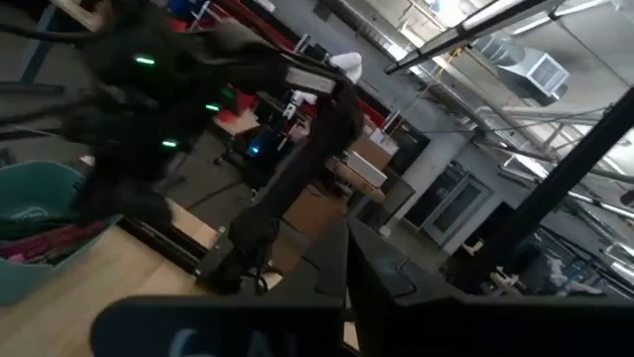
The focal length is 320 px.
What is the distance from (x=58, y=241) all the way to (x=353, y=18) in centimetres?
507.8

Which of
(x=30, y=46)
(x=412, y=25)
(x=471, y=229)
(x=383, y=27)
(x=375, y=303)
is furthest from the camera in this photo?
(x=471, y=229)

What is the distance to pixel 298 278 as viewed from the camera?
0.07 m

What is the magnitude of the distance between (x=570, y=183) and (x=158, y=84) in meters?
0.63

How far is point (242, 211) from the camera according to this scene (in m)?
0.60

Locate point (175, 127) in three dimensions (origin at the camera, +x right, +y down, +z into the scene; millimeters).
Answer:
(-149, -56, 333)

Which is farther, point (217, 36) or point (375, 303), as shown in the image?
point (217, 36)

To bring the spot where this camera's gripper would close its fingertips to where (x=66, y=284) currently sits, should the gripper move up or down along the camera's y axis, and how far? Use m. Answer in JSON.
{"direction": "down", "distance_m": 0.122}

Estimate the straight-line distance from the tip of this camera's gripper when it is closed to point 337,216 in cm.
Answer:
223.6

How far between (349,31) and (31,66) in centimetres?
388.7

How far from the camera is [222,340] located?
0.04 meters

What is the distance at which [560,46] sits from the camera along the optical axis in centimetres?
336.0

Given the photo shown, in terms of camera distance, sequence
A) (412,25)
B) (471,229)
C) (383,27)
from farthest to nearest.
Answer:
(471,229) → (383,27) → (412,25)

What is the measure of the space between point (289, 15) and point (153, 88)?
5.01 metres

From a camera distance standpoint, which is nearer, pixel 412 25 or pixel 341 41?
pixel 412 25

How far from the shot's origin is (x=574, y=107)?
13.144ft

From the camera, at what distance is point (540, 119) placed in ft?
13.97

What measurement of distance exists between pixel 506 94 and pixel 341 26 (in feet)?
8.48

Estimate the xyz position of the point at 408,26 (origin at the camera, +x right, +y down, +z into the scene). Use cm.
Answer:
(120.5, -208.5, 428.9)

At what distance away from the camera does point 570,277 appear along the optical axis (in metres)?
4.83

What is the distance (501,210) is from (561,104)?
1.77m

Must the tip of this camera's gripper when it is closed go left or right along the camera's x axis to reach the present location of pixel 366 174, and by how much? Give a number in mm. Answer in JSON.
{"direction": "right", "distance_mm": 321}

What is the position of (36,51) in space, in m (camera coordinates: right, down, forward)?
(-2.042, -0.941, 2.294)

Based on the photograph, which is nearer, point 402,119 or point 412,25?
point 412,25

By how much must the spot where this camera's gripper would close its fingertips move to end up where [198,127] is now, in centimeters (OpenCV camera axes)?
(-14.0, -7.7, 23.6)

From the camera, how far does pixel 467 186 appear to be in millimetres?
5143

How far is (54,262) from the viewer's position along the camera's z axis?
41.9 centimetres
